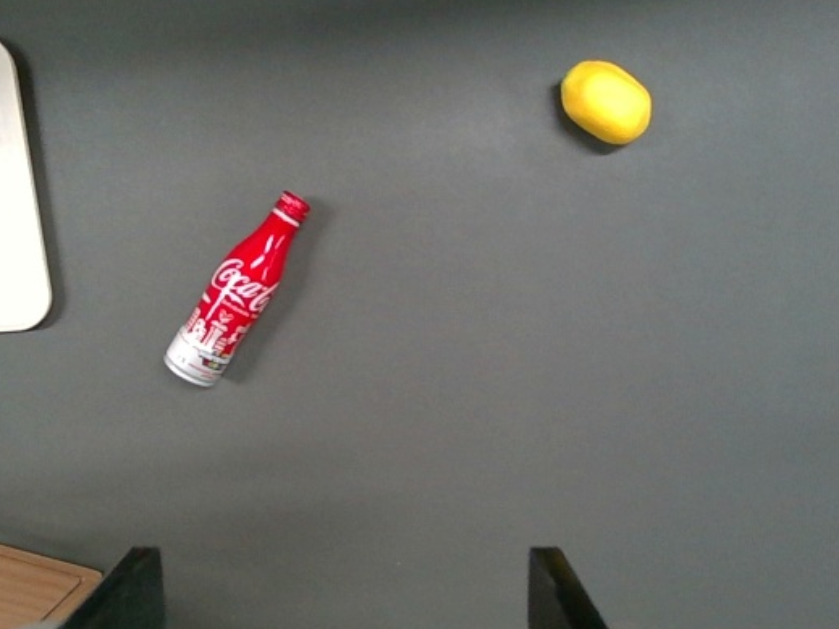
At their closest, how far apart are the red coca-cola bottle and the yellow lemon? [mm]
238 mm

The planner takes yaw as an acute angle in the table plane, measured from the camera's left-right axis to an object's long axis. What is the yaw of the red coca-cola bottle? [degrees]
55 deg

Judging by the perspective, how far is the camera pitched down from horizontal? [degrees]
82 deg

